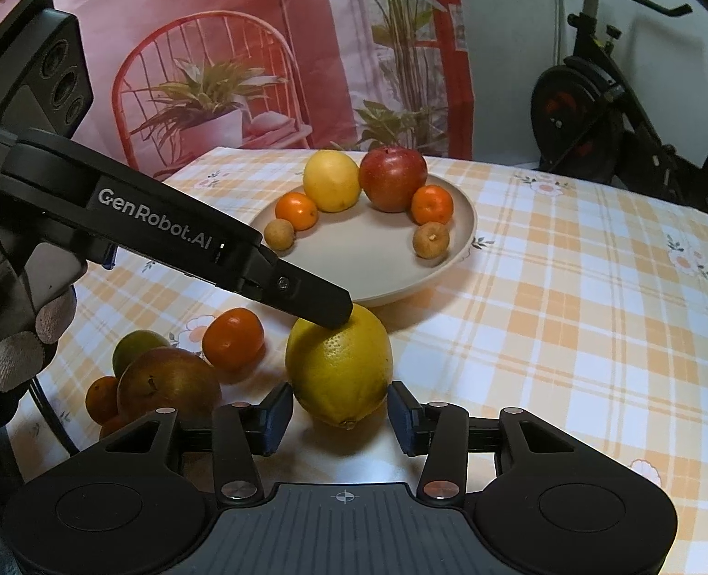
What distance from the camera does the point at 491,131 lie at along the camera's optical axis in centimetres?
124.5

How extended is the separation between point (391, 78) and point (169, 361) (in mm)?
837

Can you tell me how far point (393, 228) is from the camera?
294 mm

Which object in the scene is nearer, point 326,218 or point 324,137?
point 326,218

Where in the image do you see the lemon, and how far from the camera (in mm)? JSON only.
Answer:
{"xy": [339, 364], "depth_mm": 128}

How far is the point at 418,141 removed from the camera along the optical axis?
0.879m

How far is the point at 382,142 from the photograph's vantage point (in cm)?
84.8

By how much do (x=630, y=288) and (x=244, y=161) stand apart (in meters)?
0.554

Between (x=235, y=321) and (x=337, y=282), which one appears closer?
(x=235, y=321)

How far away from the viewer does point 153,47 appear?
0.473 metres

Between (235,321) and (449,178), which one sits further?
(449,178)

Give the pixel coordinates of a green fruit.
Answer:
[136,350]

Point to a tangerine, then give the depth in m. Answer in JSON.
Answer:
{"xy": [232, 339], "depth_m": 0.201}

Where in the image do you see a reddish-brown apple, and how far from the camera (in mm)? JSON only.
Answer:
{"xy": [168, 389], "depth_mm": 148}

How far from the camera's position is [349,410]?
0.419 feet

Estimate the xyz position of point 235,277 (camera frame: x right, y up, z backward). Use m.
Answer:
(-0.034, 0.003, -0.094)

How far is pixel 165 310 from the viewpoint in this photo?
27.7 cm

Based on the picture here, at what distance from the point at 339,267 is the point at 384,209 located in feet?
0.245

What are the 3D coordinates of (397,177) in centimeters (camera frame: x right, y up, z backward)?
(3.6, 9.1, -27.3)

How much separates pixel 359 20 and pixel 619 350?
0.817m

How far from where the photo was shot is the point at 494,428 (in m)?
0.085
